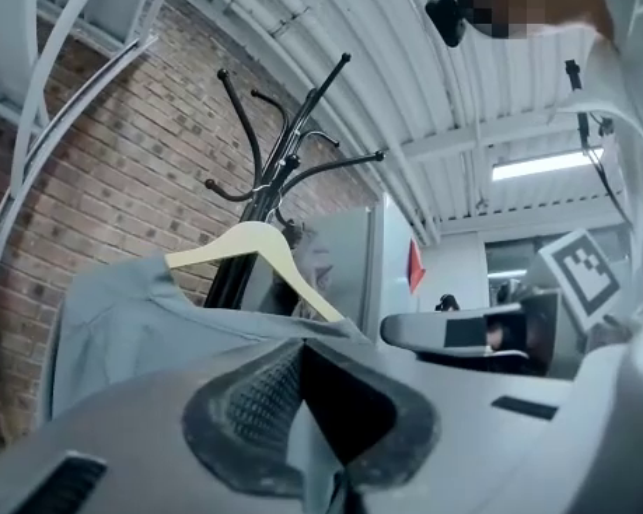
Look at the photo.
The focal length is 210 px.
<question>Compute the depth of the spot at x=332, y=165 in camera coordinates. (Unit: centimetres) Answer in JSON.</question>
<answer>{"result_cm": 40.6}</answer>
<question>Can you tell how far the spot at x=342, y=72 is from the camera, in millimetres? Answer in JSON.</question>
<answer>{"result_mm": 1005}</answer>
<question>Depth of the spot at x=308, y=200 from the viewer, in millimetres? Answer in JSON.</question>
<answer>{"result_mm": 1284}</answer>
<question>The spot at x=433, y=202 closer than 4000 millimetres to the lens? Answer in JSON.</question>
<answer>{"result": true}</answer>
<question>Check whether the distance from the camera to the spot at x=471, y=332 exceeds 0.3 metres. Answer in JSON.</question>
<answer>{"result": false}</answer>
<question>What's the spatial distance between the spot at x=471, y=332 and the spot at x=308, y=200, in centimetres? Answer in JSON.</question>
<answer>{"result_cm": 122.8}</answer>
